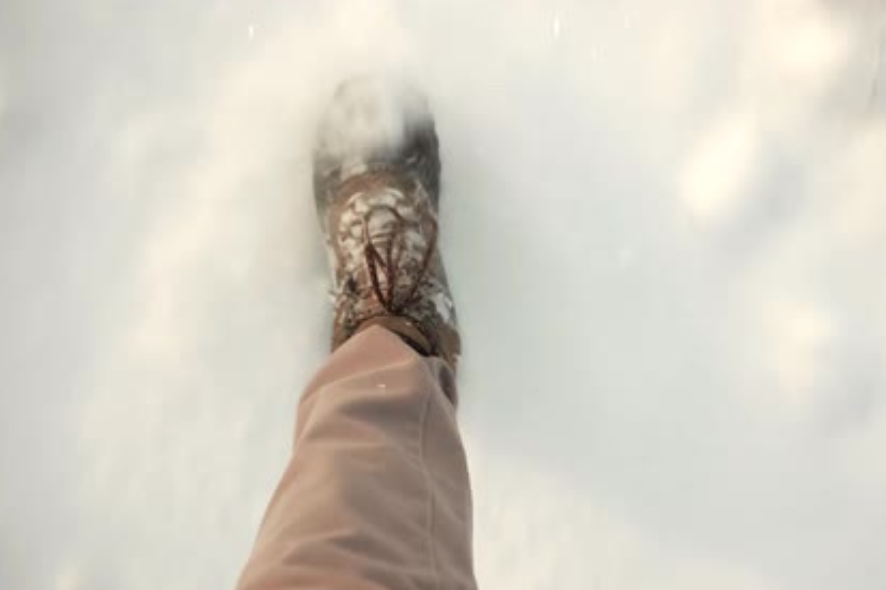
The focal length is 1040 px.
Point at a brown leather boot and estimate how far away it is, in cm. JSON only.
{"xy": [384, 216], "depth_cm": 83.2}
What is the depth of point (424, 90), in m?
0.864
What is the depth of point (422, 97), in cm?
85.7
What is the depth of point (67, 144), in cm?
84.6
